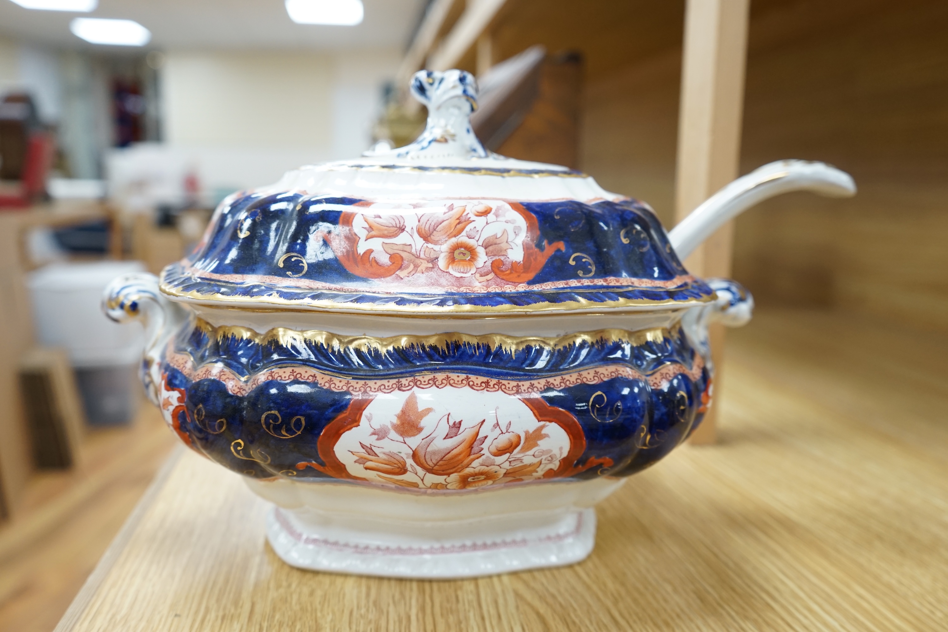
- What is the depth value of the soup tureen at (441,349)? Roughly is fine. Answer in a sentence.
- Measured from the camera, the soup tureen at (441,349) is 46 cm away.
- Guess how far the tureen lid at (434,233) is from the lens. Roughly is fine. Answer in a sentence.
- The camera sees the tureen lid at (434,233) at a depth of 46 cm.
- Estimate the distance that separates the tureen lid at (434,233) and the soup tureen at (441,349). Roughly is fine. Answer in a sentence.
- distance from the tureen lid at (434,233) to the soup tureen at (441,349) is roughly 6 cm
